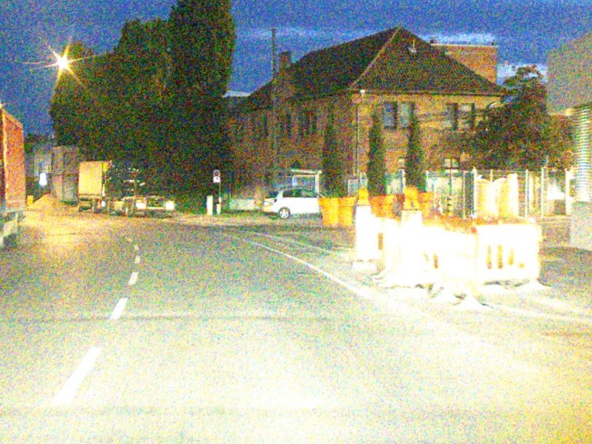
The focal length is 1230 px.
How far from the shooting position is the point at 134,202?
78484mm

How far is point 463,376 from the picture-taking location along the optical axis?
10.5 meters

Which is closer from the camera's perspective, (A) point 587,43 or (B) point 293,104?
(A) point 587,43

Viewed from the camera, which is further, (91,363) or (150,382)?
(91,363)

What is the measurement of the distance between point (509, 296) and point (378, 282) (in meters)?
3.49

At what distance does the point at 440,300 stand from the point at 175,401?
982 centimetres

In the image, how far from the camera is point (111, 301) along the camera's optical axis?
690 inches

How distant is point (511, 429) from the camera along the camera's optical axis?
8.16m

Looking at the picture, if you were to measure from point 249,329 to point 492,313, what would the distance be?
4.13m

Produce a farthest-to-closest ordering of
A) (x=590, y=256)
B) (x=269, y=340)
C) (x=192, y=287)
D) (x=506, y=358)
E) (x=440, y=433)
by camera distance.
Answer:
(x=590, y=256)
(x=192, y=287)
(x=269, y=340)
(x=506, y=358)
(x=440, y=433)

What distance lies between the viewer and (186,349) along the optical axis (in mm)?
12073

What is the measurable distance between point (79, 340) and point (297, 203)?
52113mm

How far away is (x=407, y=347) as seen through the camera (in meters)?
12.3

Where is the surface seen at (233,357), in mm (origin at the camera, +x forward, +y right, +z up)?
(11398, -583, -1190)

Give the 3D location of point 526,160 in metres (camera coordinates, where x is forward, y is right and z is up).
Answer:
(69.05, 12.82, 3.29)

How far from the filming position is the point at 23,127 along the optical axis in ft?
125

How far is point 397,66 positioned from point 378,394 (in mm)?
63785

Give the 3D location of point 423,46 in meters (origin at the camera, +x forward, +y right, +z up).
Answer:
(74.48, 7.67, 10.08)

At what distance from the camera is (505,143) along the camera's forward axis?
68.6 meters

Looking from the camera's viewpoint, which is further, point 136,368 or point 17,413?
point 136,368

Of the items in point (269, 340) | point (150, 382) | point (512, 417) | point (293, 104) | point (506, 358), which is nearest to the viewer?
point (512, 417)

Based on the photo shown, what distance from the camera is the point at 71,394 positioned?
9291mm

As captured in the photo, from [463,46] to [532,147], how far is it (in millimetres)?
13765
